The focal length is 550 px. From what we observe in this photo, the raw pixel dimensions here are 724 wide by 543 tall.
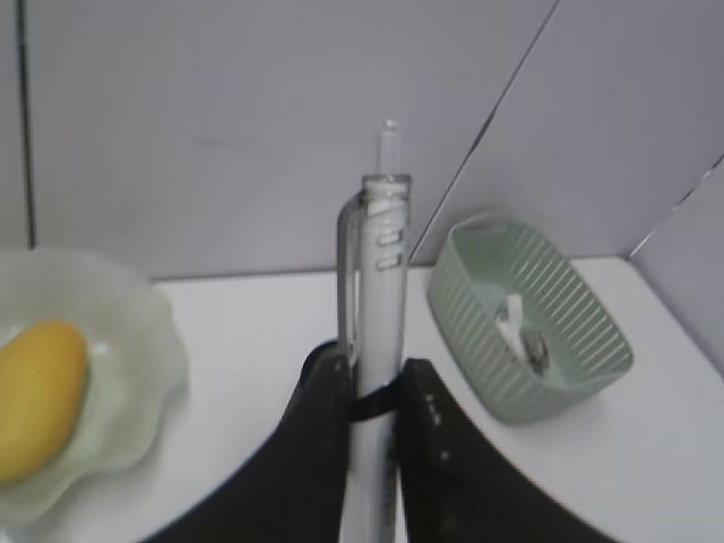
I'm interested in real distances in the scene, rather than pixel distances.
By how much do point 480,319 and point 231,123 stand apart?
29.7 centimetres

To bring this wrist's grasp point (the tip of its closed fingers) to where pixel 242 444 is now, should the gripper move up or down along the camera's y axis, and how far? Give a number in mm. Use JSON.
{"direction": "down", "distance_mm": 126}

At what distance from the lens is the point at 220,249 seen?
1.791 feet

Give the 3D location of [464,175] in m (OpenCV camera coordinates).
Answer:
(0.108, -0.078, 0.589)

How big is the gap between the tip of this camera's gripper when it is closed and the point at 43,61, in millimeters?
356

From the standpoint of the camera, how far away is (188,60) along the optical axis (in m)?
0.39

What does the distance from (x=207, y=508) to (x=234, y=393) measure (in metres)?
0.45

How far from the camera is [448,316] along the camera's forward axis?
1.969 feet

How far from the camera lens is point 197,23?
37.5 centimetres

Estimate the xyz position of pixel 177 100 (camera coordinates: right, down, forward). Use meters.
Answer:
(-0.137, -0.110, 0.412)

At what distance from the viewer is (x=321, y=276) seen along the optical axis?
2.064 ft

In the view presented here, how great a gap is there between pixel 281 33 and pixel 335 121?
95 millimetres

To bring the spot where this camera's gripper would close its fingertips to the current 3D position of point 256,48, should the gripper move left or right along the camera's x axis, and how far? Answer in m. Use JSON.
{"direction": "left", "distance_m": 0.079}

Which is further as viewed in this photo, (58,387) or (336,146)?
(336,146)

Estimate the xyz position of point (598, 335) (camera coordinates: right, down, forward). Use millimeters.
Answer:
(256, 93, 606)

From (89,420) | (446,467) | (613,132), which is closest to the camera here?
(446,467)

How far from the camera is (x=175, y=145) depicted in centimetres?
44.2

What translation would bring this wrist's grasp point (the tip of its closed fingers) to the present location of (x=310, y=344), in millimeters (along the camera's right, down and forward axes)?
(-55, 59, 437)

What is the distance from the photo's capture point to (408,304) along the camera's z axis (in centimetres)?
64.0

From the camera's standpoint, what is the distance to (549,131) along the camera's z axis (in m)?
0.58

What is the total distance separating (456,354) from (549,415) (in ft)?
0.36

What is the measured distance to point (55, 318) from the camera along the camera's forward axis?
47.1 centimetres

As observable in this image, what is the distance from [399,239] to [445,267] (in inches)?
20.18

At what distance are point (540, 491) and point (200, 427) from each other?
0.44 m

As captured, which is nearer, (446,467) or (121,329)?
(446,467)

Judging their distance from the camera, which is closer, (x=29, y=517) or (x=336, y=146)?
(x=29, y=517)

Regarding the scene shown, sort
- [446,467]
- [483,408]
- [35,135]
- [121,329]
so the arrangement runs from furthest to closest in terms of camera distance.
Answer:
[483,408] → [121,329] → [35,135] → [446,467]
